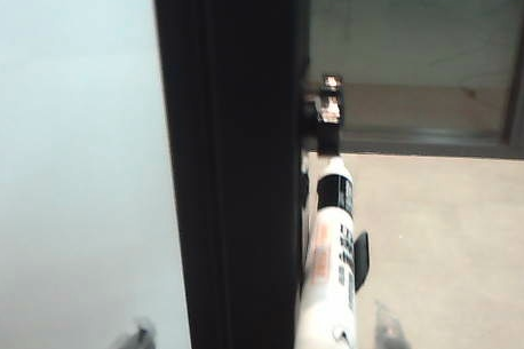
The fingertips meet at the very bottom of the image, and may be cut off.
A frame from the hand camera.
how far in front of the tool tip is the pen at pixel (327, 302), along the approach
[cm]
3 cm
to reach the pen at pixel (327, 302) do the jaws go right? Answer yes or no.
Yes
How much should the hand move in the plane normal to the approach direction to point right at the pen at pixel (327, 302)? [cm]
1 cm right / 3 cm down
